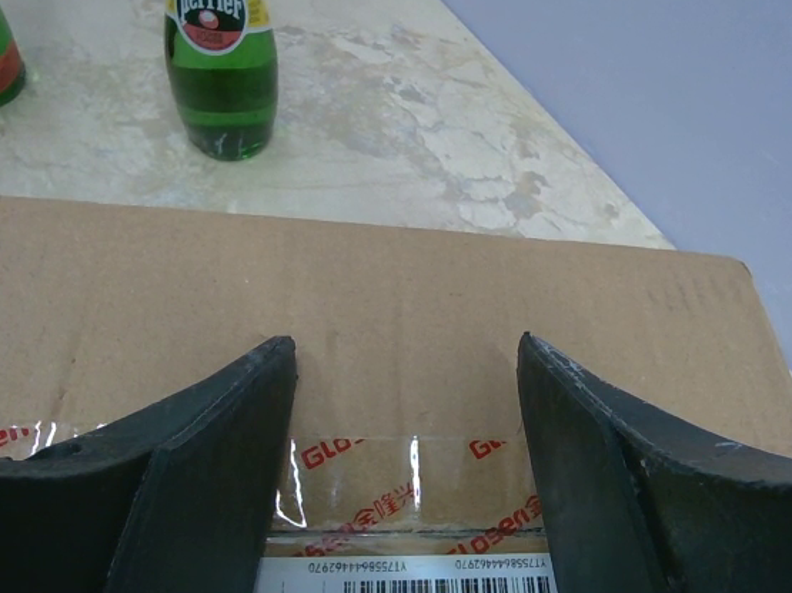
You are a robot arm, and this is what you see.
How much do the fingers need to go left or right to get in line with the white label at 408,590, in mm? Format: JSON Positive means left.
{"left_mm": -2}
